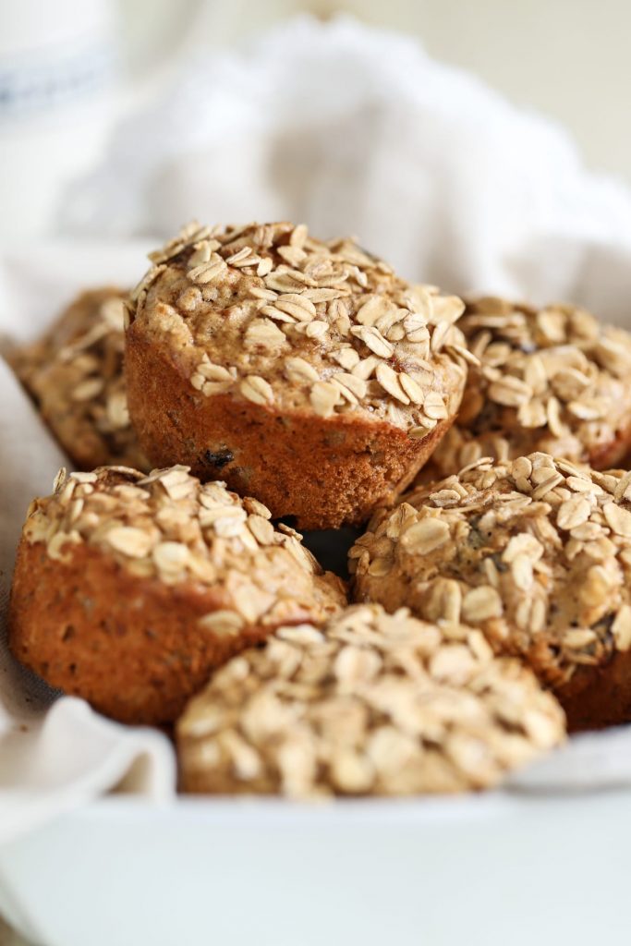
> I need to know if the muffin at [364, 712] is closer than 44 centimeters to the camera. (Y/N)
Y
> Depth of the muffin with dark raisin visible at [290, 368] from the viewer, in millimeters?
Maybe 327 millimeters.
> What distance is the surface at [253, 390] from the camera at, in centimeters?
It's roughly 32.4 centimeters from the lens.
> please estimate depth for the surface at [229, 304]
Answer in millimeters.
About 338 millimeters from the camera.
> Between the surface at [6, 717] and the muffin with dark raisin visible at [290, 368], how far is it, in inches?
Around 3.6 inches, point to point.
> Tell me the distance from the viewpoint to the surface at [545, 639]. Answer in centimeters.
Around 31.1 centimeters.
